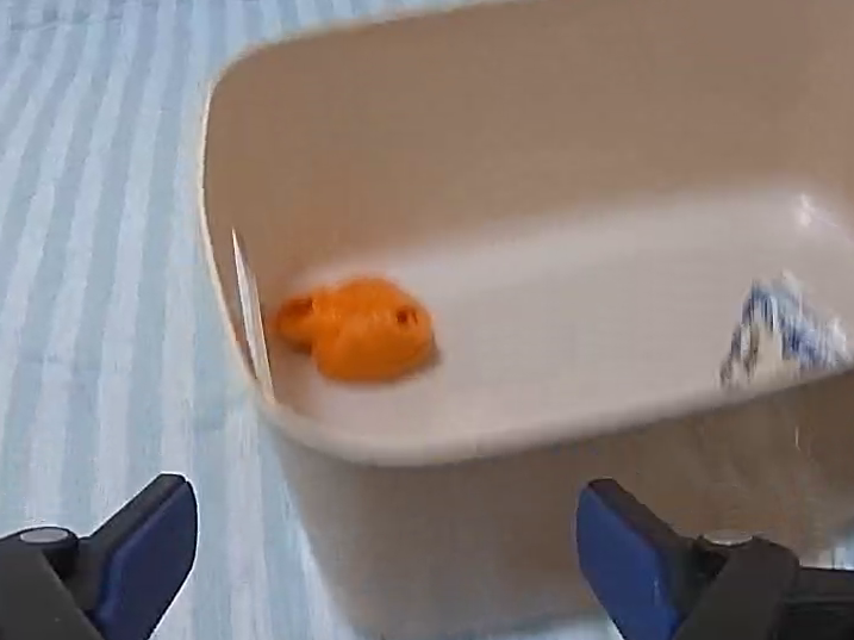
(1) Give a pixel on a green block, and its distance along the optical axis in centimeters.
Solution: There isn't a green block in this view.
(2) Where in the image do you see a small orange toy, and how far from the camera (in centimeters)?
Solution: (359, 325), 33 cm
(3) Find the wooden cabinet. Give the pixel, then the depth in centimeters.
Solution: This image doesn't seem to have a wooden cabinet in it.
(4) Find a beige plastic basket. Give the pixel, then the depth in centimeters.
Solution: (687, 420), 18 cm
